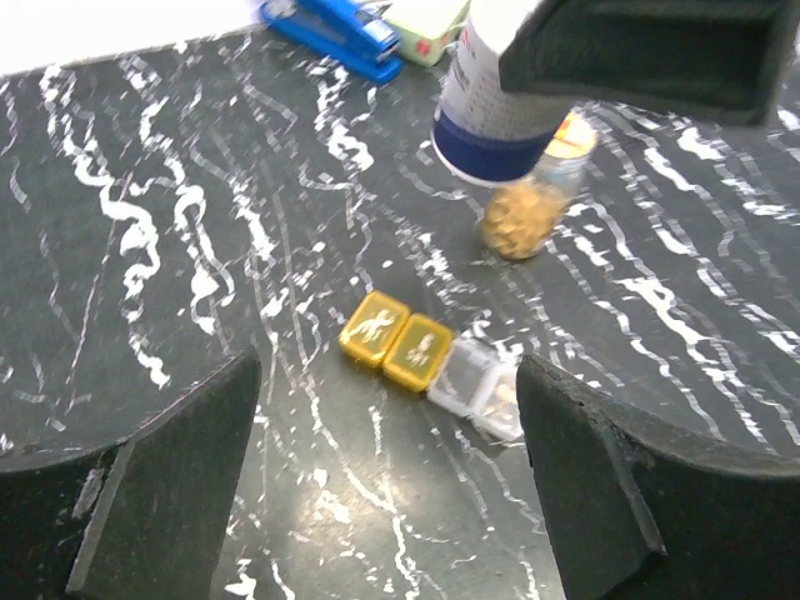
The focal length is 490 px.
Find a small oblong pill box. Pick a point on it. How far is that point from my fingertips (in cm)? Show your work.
Where the fingertips would meet: pixel (384, 366), depth ~ 14.9 cm
Small oblong pill box: pixel (373, 328), depth ~ 28.6 cm
Ahead = object depth - fingertip depth = 28.6 - 14.9 = 13.7 cm
Right of the fingertips ~ -0.8 cm
Down from the fingertips ~ -0.5 cm
Total distance = sqrt(ahead**2 + right**2 + down**2) = sqrt(13.7**2 + (-0.8)**2 + (-0.5)**2) = 13.7 cm
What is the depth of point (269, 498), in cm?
25.6
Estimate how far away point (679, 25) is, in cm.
12.0
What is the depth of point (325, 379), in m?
0.29
